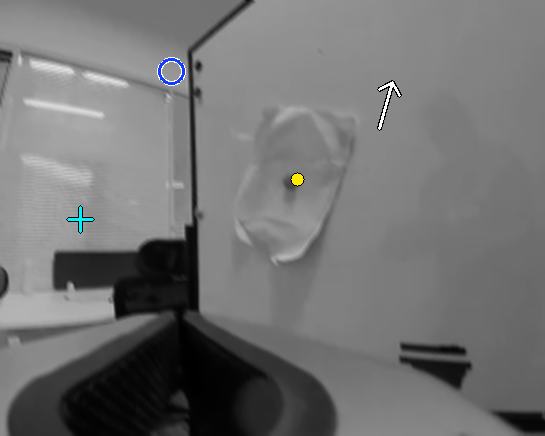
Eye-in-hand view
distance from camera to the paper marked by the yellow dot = 52 centimeters
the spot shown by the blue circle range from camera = 211 centimeters
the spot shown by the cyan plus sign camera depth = 142 centimeters
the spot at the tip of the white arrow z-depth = 41 centimeters
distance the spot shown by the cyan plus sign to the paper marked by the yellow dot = 156 centimeters
